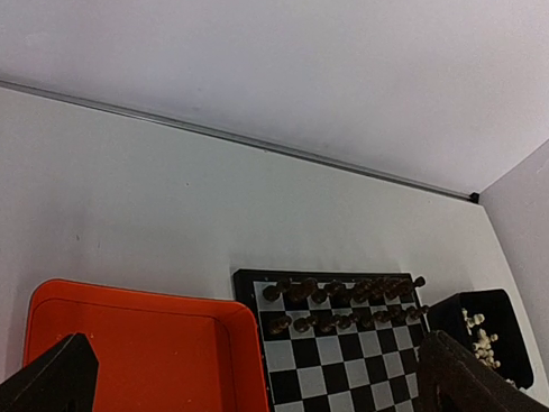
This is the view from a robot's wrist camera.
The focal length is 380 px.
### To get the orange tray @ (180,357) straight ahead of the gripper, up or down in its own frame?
down

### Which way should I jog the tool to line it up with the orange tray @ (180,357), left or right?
left

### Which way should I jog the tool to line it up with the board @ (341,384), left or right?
right

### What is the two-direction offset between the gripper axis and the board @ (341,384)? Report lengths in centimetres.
right 9.1 cm, down 27.1 cm

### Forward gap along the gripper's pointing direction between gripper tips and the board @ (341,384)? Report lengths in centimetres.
roughly 15.8 cm

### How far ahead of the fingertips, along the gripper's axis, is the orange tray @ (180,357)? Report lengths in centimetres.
roughly 14.4 cm

